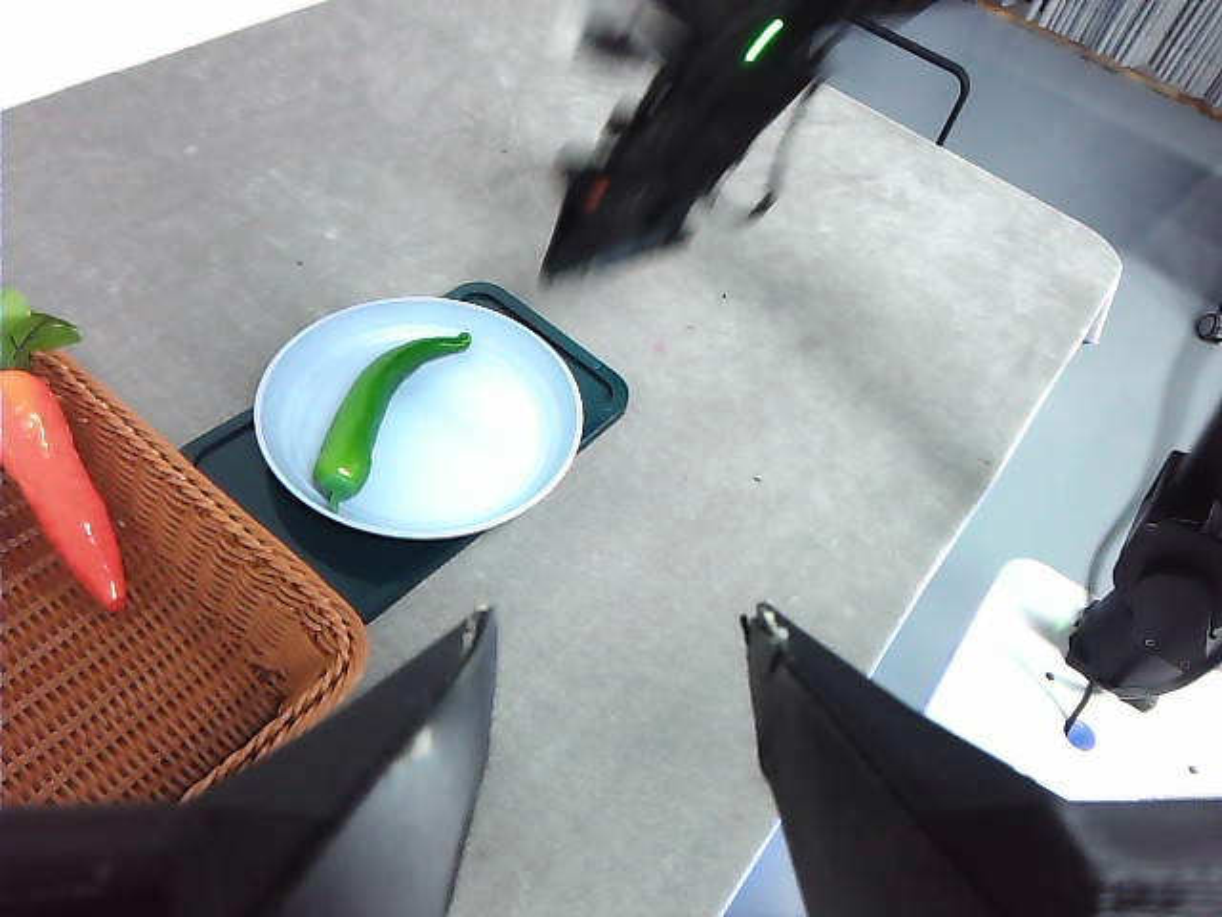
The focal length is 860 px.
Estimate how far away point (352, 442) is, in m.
0.531
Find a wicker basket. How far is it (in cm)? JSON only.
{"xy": [149, 702], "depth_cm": 43.0}
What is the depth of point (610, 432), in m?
0.607
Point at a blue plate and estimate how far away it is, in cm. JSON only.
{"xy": [482, 428], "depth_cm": 58.3}
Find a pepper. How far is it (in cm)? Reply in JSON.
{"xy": [346, 457], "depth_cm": 52.4}
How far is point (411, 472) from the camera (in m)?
0.553
